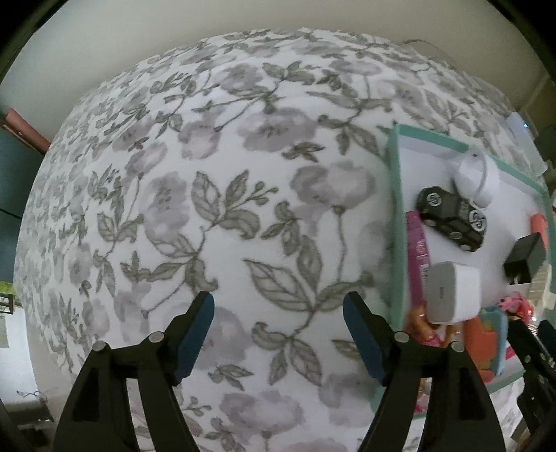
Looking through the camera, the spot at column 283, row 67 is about 8 inches away.
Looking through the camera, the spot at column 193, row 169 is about 7 inches away.
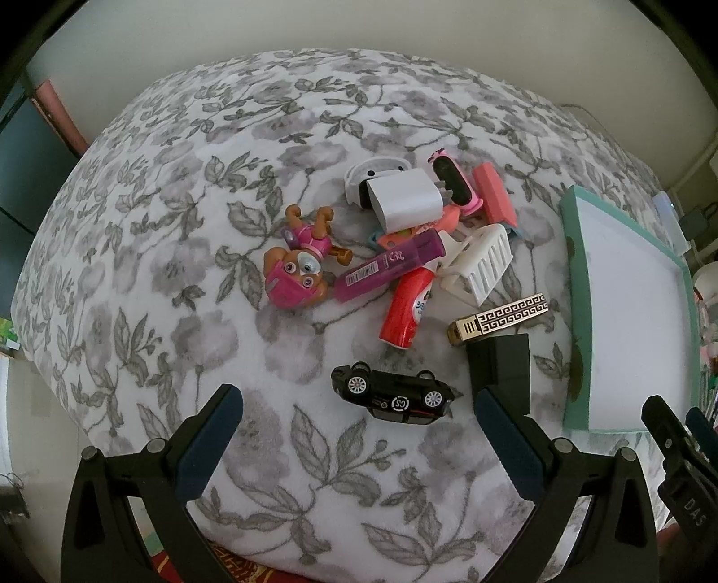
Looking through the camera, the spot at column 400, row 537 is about 6 inches away.
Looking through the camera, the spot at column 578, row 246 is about 7 inches away.
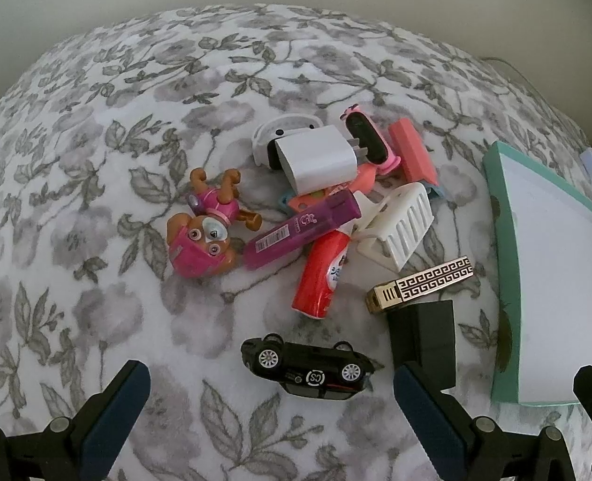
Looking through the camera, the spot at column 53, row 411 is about 5 inches away.
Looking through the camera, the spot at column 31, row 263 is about 7 inches away.
